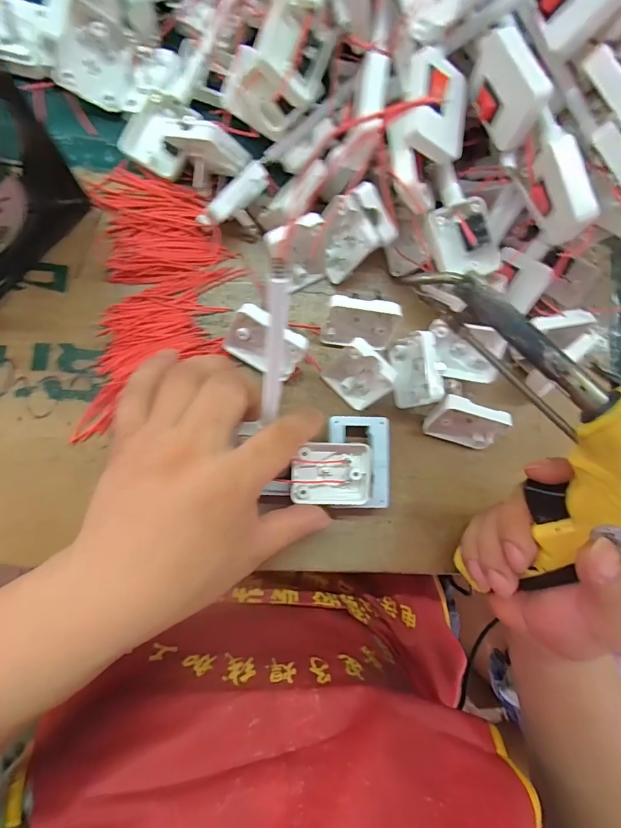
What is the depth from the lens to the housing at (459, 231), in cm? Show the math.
Opposite edges: (464, 198), (464, 273)
Real size across the line of sight: about 4.8 cm
Size in the image = 273 - 198 = 75 px
Focal length: about 410 px
Depth = focal length * real size / size in the image = 410 * 4.8 / 75 = 26.2 cm
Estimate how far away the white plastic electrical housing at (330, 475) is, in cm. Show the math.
Opposite edges: (290, 475), (371, 475)
Real size across the line of sight: about 5.1 cm
Size in the image = 371 - 290 = 81 px
Depth = focal length * real size / size in the image = 410 * 5.1 / 81 = 25.8 cm
